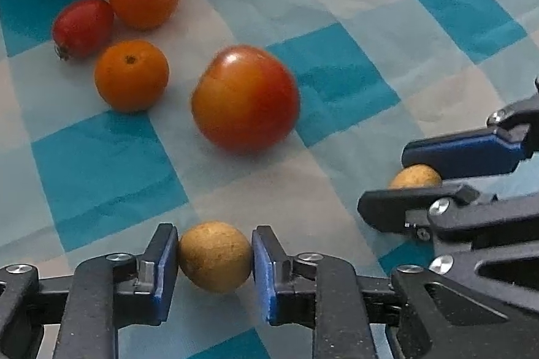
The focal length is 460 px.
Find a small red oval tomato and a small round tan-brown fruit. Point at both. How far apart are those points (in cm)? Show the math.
Small red oval tomato: pixel (83, 27), depth: about 20.9 cm
Small round tan-brown fruit: pixel (215, 255), depth: about 13.7 cm
Offset in the image plane: about 10.8 cm
Depth offset = 20.9 - 13.7 = 7.2 cm
Straight-line distance = sqrt(offset in the image plane^2 + depth offset^2) = sqrt(10.8^2 + 7.2^2) = 13.0 cm
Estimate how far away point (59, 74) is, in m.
0.217
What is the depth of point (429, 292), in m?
0.088
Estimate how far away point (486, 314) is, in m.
0.074
